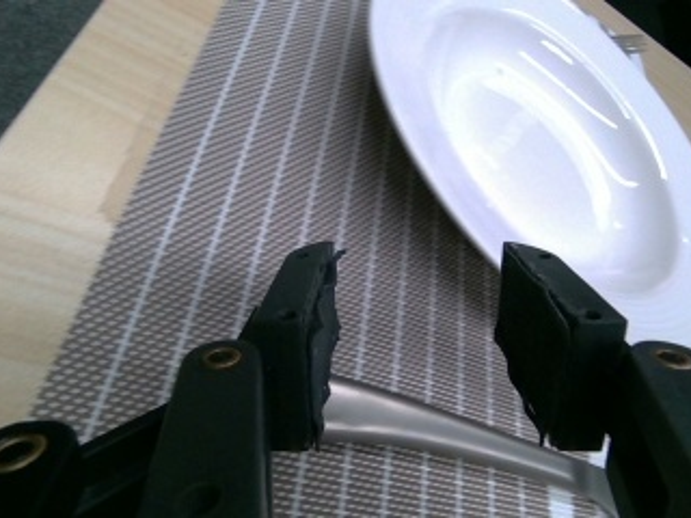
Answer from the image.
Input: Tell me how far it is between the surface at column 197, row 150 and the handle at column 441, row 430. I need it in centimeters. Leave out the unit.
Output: 11.5
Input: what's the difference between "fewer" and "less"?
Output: "Fewer" is normally used for things you can count, while "less" is used for amounts you can't count individually.
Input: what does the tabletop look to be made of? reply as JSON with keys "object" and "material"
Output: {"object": "tabletop", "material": "wood or wood-look laminate"}
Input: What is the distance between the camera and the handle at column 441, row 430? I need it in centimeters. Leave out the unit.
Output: 13.8
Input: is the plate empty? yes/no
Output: Yes, it looks empty.
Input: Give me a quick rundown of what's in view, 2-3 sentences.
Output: A white plate sits at the upper right on a grey woven placemat with pale stripes, on a light wood-look table. Two black gripper fingers reach in from the bottom, with a silver utensil handle lying between and below them. Part of what looks like a fork shows beyond the plate.
